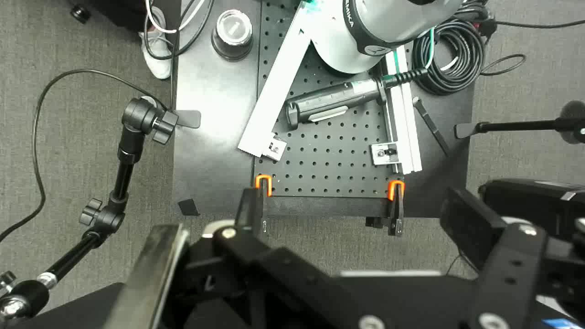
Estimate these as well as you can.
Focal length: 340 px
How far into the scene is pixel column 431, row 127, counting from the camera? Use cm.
Approximately 69.7 centimeters.
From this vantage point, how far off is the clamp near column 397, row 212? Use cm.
Approximately 67.9 centimeters.
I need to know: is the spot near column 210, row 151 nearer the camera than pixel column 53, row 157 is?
Yes.
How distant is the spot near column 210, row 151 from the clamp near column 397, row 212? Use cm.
Approximately 38.8 centimeters.
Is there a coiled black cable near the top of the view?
Yes, a black cable is coiled up near the top right.
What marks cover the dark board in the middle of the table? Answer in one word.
Holes
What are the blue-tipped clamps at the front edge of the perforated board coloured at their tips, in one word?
Orange
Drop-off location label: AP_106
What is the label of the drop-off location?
The drop-off location is labelled AP_106.
